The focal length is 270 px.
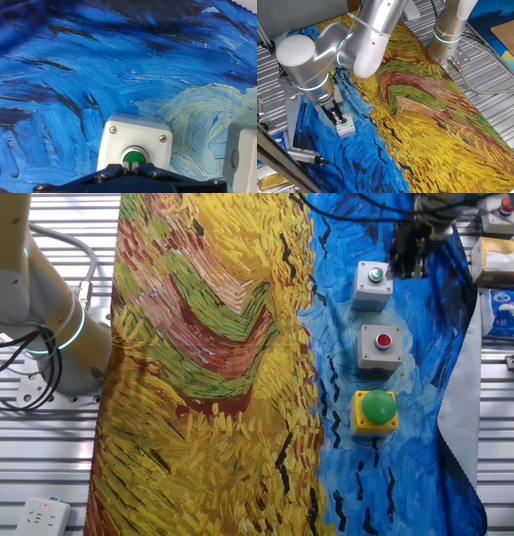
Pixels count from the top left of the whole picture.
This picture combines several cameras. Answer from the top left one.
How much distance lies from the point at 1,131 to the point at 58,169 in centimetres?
8.9

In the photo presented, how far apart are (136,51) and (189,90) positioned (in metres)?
0.08

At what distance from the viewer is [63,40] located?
34.8 cm

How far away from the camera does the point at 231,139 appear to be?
0.33 m

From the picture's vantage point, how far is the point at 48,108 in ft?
1.17

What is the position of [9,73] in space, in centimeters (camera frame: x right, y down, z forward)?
(-15.2, -3.0, 35.5)

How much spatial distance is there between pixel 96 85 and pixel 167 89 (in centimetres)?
9.1

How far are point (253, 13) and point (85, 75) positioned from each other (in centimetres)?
22.5

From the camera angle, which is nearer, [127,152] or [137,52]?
[127,152]

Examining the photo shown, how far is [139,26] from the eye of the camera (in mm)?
344

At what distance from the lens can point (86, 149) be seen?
361mm

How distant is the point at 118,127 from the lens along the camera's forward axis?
0.933 ft

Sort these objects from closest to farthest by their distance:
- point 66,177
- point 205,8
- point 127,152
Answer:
point 127,152 < point 205,8 < point 66,177

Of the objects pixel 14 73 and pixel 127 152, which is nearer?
pixel 127 152

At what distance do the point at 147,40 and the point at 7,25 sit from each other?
6.98 inches

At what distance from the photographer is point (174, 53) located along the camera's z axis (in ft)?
1.13

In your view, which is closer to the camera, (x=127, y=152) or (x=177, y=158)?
(x=127, y=152)

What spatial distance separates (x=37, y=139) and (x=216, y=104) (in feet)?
0.78

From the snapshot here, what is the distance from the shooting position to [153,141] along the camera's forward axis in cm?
28.4

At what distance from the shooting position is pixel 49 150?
36.3cm

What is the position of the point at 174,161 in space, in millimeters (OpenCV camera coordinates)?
(60, 84, 357)

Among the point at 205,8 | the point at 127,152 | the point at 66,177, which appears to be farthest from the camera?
the point at 66,177

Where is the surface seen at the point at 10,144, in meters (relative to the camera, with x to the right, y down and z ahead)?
(-0.154, 0.063, 0.365)
